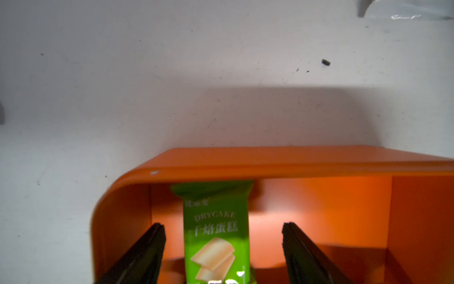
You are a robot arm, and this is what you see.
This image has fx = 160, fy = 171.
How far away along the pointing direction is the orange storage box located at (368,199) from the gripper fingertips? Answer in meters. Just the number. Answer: 0.028
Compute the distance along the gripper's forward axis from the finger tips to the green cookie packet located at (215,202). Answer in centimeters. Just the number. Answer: 1.0
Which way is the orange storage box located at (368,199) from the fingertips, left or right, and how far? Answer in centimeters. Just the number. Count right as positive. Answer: 11.1
